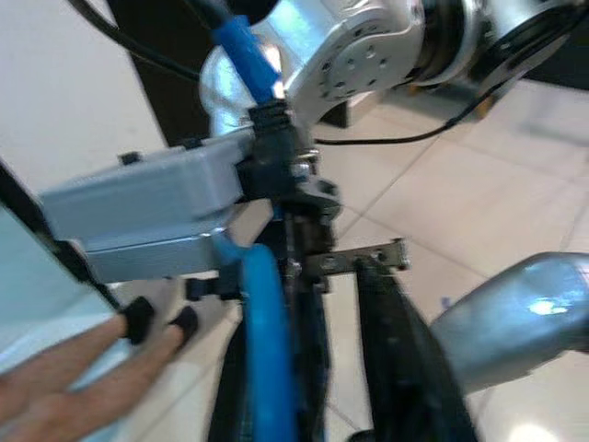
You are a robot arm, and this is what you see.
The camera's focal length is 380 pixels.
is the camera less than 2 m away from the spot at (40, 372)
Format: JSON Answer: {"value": true}
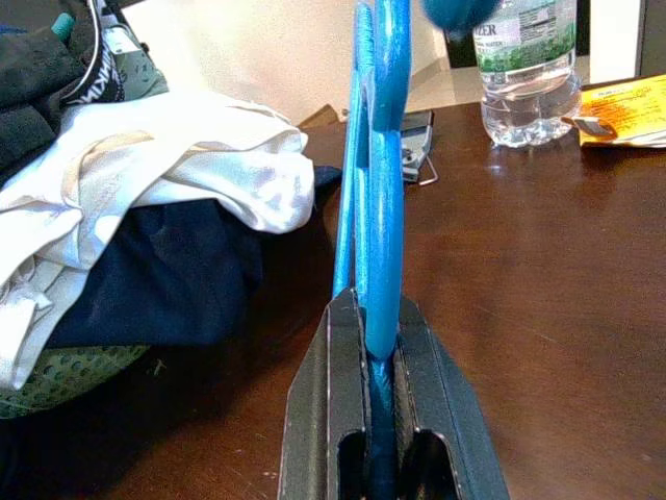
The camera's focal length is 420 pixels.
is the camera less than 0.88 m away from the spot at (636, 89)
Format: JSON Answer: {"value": true}
